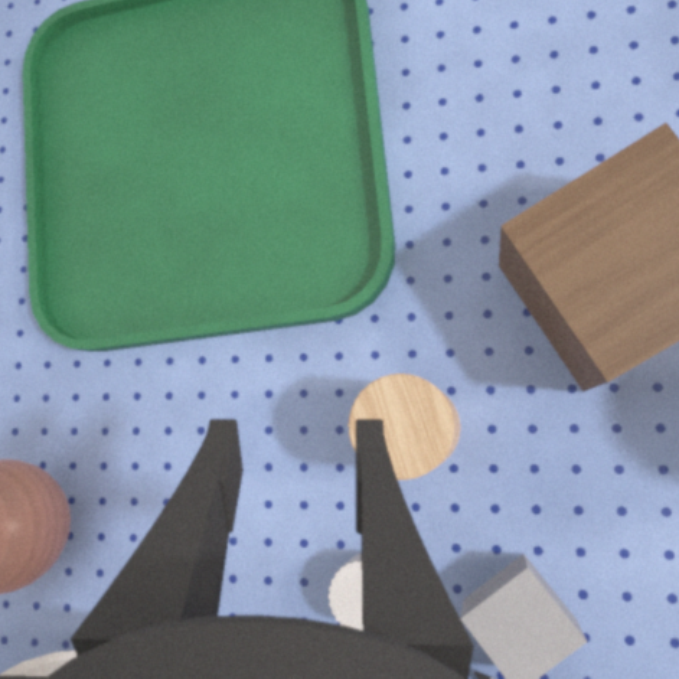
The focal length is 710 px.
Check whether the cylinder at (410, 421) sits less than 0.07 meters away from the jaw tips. No.
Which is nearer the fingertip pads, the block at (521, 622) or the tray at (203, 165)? The block.
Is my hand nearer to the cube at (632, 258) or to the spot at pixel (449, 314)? The cube at (632, 258).
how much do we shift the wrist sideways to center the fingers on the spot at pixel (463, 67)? Right 0.06 meters.
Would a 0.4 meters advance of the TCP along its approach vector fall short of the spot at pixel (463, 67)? No.
